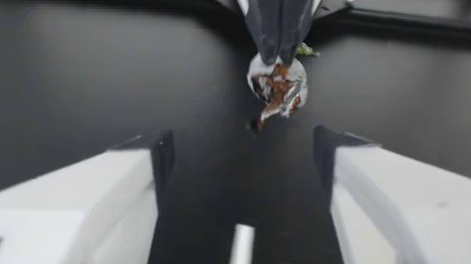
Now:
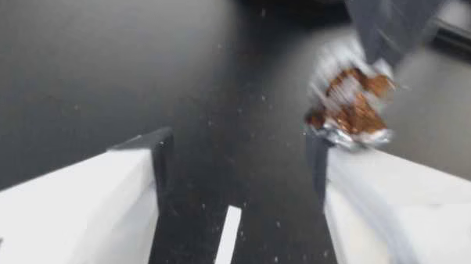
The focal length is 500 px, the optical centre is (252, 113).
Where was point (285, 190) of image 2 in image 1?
[291, 202]
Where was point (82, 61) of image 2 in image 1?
[95, 127]
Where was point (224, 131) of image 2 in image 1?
[229, 161]
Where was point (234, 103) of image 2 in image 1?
[234, 134]
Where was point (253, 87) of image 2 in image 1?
[250, 116]
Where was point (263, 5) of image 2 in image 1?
[249, 41]
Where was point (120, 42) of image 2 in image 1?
[125, 103]
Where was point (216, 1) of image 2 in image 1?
[206, 48]
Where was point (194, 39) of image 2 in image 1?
[190, 86]
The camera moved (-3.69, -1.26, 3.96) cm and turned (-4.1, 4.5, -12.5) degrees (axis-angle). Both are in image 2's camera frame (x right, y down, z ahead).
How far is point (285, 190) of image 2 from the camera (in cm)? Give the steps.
Same point in image 1: (291, 202)
Lens distortion: small
With the camera's turn undone = (291, 202) rotated by (4.1, -4.5, 12.5) degrees = (236, 168)
Disparity in x = 236 - 285 = -49 px
Pixels from centre = 236 - 252 = -16 px
Depth = (focal length × move right - pixels from centre × move ahead) / disparity = (500 × (-3.69) - (-16) × 3.96) / (-49) = (-1845 - (-63.36)) / (-49) = -1781.64 / (-49) = 36.4 cm
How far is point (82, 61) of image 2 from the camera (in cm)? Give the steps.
Same point in image 1: (95, 127)
Lens distortion: small
With the camera's turn undone = (95, 127) rotated by (4.1, -4.5, 12.5) degrees = (55, 52)
Disparity in x = 55 - 82 = -27 px
Pixels from centre = 55 - 252 = -197 px
Depth = (focal length × move right - pixels from centre × move ahead) / disparity = (500 × (-3.69) - (-197) × 3.96) / (-27) = (-1845 - (-780.12)) / (-27) = -1064.88 / (-27) = 39.4 cm
